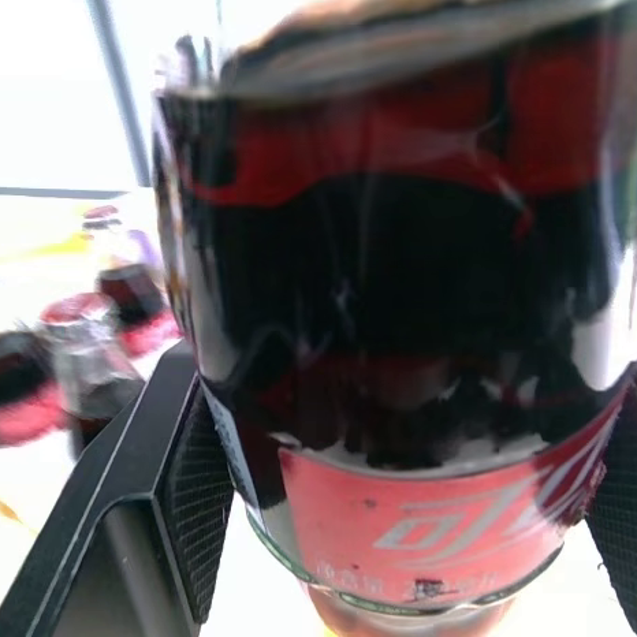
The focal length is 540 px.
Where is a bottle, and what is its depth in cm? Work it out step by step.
Pixel: (100, 383)
Opposite edges: (58, 380), (129, 362)
Size in the image = √((129 − 58)² + (380 − 362)²) = 73 px
Actual size ≈ 3.0 cm
Distance from the camera = focal length × actual size ÷ size in the image = 540 × 3.0 ÷ 73 = 22.2 cm
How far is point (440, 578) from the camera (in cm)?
6.4
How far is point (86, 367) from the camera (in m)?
0.226
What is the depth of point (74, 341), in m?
0.221
